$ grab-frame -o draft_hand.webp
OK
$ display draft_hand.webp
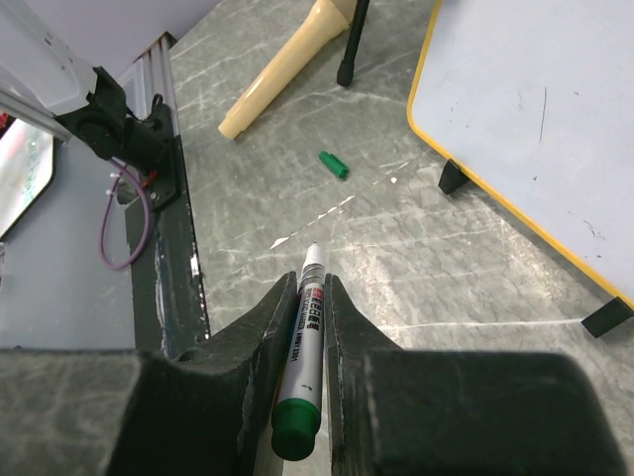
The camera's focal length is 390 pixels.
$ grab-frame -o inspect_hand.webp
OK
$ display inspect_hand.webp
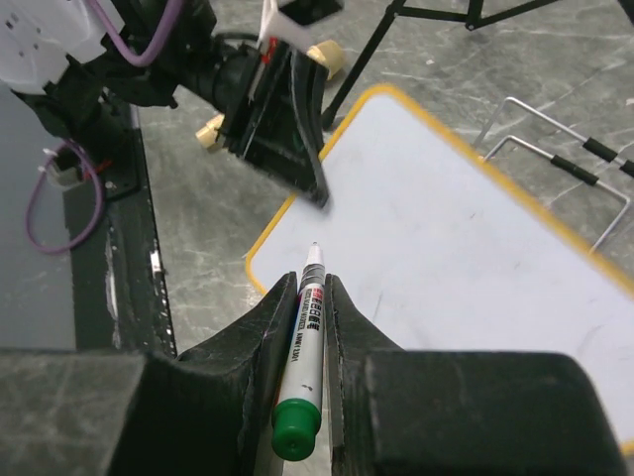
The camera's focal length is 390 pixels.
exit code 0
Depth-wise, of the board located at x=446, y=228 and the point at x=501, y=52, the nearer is the board located at x=446, y=228.
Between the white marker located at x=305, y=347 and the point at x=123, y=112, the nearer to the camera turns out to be the white marker located at x=305, y=347.
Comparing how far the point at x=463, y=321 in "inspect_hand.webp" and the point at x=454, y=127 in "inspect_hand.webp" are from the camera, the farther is the point at x=454, y=127 in "inspect_hand.webp".
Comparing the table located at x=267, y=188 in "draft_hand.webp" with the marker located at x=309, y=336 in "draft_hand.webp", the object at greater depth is the table.
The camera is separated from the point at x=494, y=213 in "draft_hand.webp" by 317 mm.
